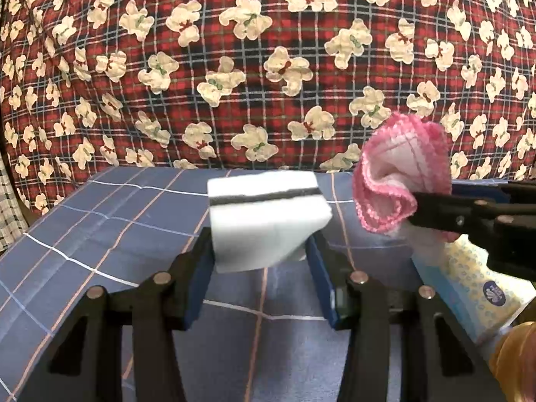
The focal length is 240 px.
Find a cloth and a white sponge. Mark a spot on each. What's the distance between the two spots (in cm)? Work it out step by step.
Cloth: pixel (402, 190), depth ~ 10.4 cm
White sponge: pixel (268, 218), depth ~ 9.4 cm
Gap in the image plane ~ 7.0 cm
Depth gap = 10.4 - 9.4 = 1.0 cm
Total distance = sqrt(gap in the image plane**2 + depth gap**2) = sqrt(7.0**2 + 1.0**2) = 7.1 cm
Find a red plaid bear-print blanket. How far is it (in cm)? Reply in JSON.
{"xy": [268, 44], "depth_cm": 30.4}
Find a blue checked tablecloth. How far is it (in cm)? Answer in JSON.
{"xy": [114, 230], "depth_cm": 25.3}
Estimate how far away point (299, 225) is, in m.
0.096
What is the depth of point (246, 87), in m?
0.341
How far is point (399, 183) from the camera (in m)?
0.107
